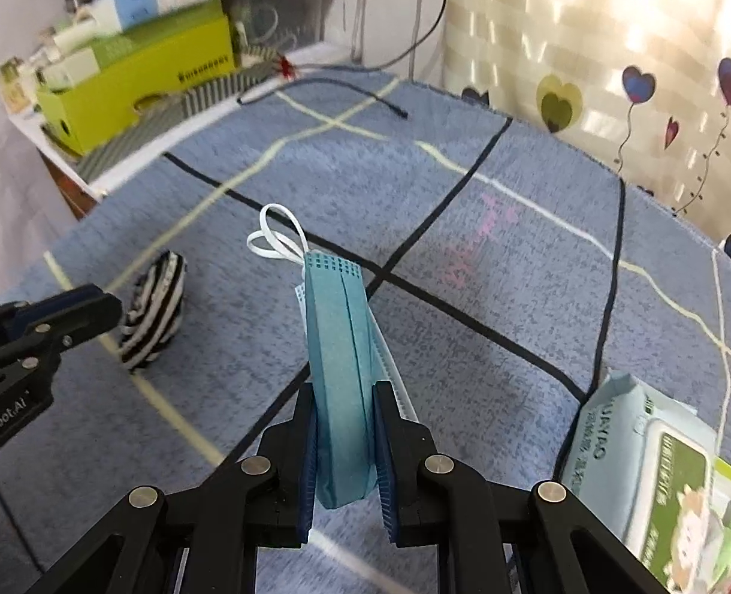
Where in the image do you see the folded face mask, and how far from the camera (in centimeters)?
[339,359], 11.0 centimeters

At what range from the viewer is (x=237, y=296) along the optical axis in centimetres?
23.9

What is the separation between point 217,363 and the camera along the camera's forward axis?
211 millimetres

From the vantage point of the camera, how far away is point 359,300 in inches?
4.95

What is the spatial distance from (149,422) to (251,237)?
0.487 ft

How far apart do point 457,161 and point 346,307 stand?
0.270 m

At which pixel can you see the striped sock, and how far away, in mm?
(154, 310), 196 mm

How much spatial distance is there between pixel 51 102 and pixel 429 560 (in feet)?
1.910

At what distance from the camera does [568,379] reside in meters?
0.213

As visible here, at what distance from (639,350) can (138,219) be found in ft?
1.419

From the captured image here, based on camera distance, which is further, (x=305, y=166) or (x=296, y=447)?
(x=305, y=166)

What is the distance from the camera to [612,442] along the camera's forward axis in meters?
0.153

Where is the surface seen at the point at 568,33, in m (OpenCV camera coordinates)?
(0.246, -0.309, 0.303)

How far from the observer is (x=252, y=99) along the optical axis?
38.9 centimetres

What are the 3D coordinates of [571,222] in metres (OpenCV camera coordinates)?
(0.194, -0.069, 0.303)

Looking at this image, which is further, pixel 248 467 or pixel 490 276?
pixel 490 276

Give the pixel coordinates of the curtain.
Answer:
(642, 11)

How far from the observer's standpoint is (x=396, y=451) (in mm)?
82

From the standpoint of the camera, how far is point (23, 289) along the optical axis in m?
0.224

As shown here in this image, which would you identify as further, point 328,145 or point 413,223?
point 328,145
